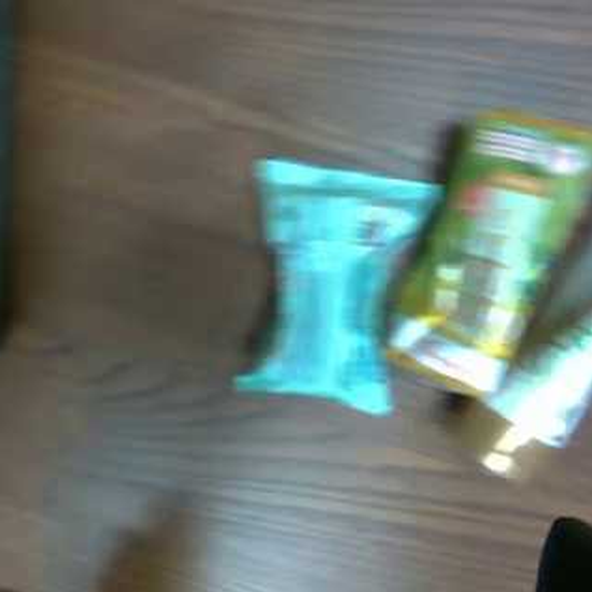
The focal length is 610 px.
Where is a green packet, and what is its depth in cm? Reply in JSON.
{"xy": [529, 157], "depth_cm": 27.5}
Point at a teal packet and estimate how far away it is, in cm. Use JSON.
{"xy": [346, 217], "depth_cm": 31.3}
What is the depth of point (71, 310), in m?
0.38
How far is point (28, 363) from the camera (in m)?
0.39
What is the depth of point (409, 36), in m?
0.32
